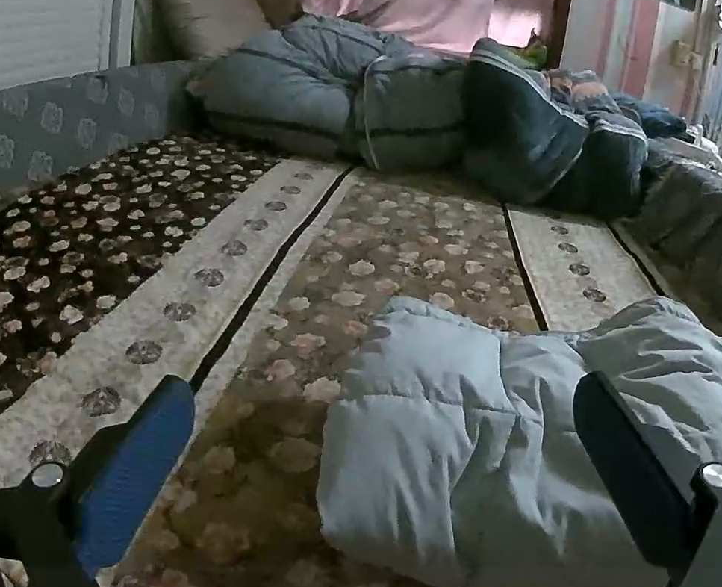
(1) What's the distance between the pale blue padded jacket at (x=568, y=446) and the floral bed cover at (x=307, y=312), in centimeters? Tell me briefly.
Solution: The distance is about 44.2 cm.
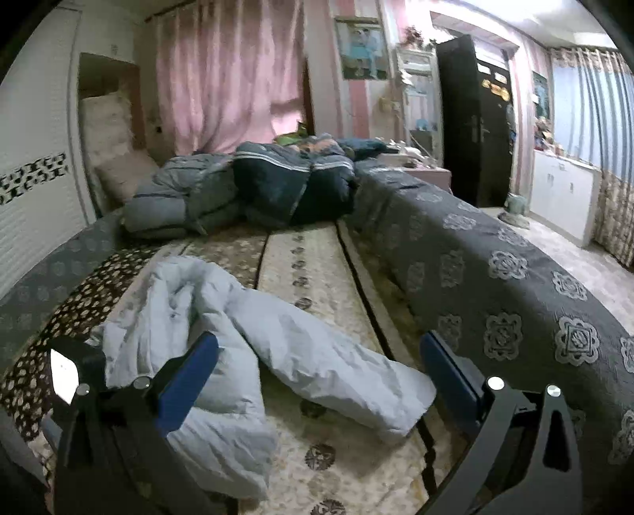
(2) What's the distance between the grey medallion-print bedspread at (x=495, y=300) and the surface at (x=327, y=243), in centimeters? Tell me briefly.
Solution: The distance is about 68.0 cm.
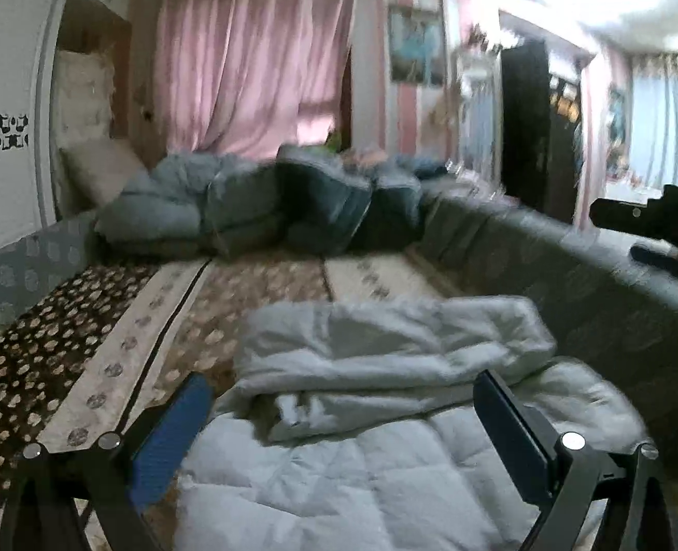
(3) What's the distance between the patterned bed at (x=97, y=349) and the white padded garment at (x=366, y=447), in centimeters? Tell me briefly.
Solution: The distance is about 65.8 cm.
